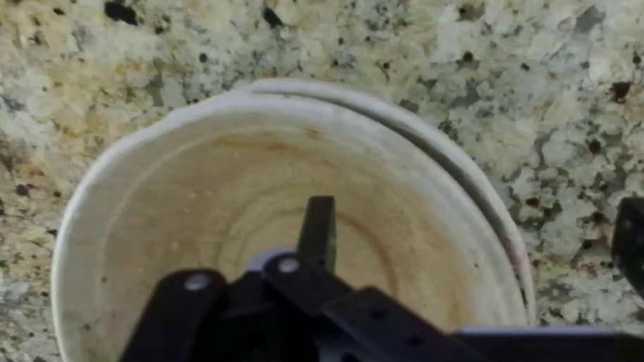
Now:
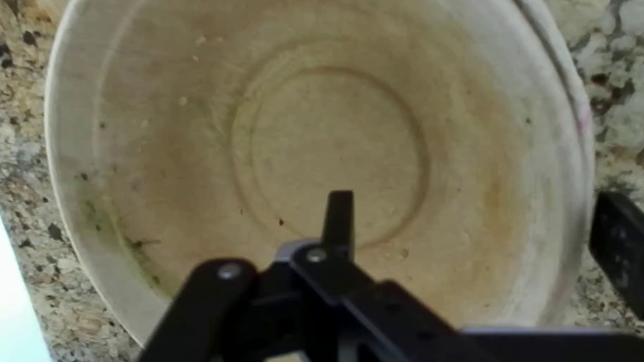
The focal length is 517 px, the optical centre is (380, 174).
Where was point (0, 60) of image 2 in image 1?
out of view
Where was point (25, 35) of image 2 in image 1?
[18, 188]
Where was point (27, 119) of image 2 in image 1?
[16, 261]
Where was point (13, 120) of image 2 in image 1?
[2, 263]
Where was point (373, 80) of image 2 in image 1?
[344, 217]
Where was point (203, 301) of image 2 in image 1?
on the gripper
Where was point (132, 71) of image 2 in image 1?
[132, 230]
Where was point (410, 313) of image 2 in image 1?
on the gripper
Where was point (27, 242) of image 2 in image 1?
out of view
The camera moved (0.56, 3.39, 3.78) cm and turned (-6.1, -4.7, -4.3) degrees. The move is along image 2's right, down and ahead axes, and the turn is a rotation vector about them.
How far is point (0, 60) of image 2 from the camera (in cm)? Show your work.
In image 1: out of view, so can't triangulate
Depth ≈ 28.3 cm
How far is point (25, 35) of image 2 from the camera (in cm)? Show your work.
In image 1: (18, 188)
Lens distortion: small
Corrected for the turn = (18, 188) rotated by (6.1, 4.7, 4.3) degrees = (78, 109)
Parallax in y = 109 − 35 = 74 px
Pixels from centre = 109 − 174 = -65 px
Depth = (focal length × move down − pixels from centre × move ahead) ÷ parallax = (517 × 3.39 − (-65) × 3.78) ÷ 74 = (1752.63 − (-245.7)) ÷ 74 = 1998.33 ÷ 74 = 27.0 cm
